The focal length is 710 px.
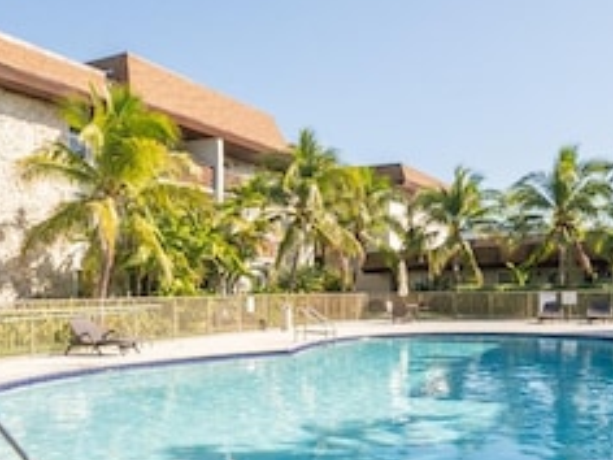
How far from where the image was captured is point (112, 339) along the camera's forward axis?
16.9 meters

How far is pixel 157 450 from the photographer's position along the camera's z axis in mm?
8664

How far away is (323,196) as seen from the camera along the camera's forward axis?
29801 mm

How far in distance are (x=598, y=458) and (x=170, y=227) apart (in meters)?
17.5

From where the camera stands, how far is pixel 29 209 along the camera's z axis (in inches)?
871

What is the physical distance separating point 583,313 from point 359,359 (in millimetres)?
15101

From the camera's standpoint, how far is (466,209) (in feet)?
112

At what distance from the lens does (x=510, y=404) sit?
38.3 ft

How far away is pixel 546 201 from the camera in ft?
111

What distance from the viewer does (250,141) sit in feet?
105

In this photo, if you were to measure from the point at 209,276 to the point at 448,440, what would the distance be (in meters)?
18.4

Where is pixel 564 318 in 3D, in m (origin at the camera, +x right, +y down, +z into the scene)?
(10.23, 3.59, 27.86)

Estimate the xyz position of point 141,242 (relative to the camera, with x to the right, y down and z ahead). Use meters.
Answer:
(-4.84, 0.48, 21.15)

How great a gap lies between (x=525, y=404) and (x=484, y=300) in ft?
67.3

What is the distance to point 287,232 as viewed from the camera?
97.6 feet

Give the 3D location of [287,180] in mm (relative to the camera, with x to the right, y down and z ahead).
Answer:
(-763, -1844, 29180)
